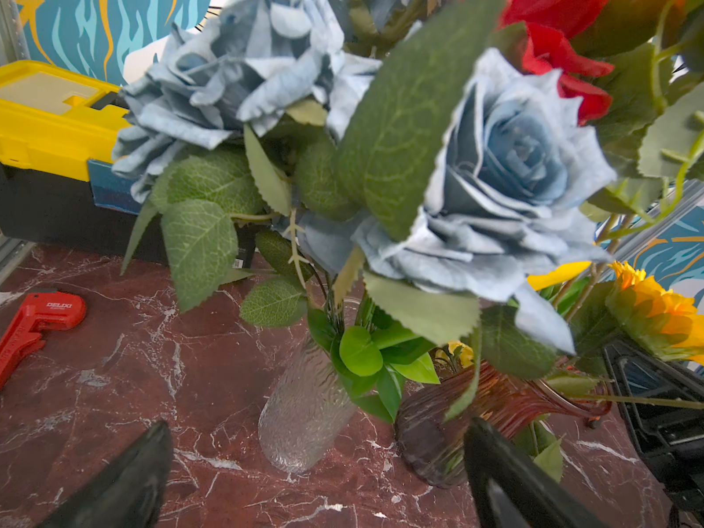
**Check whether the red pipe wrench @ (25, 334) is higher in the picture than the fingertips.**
yes

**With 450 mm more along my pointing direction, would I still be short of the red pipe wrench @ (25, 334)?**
no

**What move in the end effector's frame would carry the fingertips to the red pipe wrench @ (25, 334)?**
left: 314 mm; down: 119 mm; forward: 188 mm

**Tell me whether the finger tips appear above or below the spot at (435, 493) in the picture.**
above

